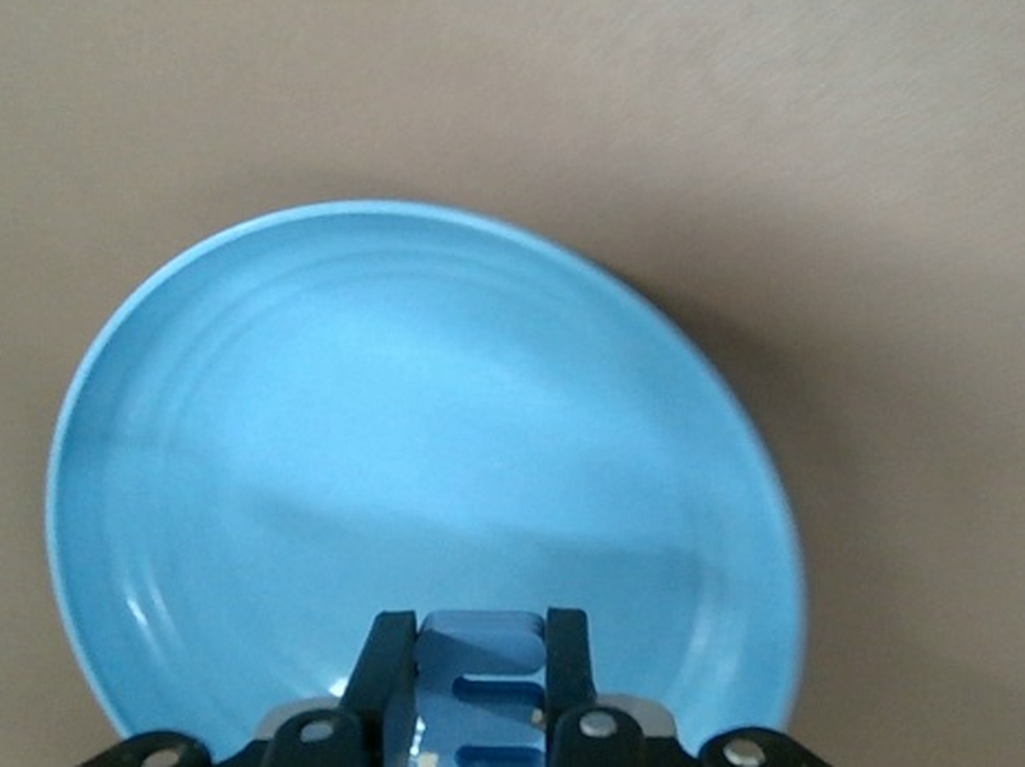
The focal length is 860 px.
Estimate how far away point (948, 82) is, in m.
0.190
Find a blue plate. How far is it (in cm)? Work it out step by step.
Pixel: (360, 411)
Endpoints: (50, 482), (771, 469)
Span in the image = √((771 − 50)² + (482 − 469)²) = 721 px
Actual span ≈ 18.5 cm
Distance from the camera = focal length × actual span ÷ span in the image = 860 × 18.5 ÷ 721 = 22.1 cm
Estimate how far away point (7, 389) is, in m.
0.256
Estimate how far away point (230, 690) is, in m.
0.247
